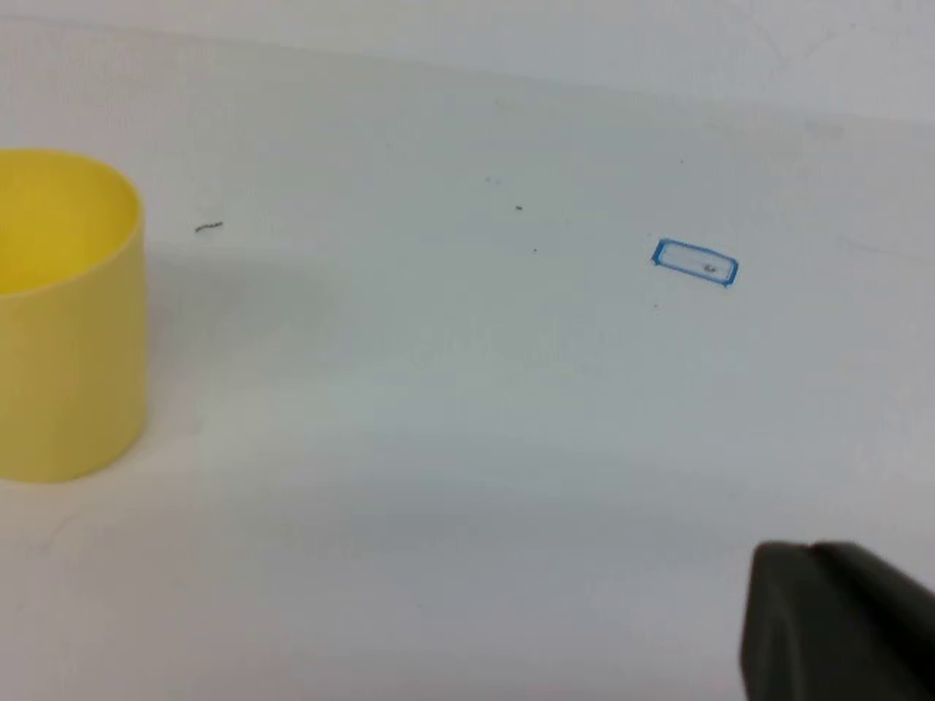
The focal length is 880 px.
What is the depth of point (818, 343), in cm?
38.4
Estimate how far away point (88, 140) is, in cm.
43.1
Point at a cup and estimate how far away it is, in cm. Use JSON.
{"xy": [65, 314], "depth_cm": 25.0}
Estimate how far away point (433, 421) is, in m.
0.325
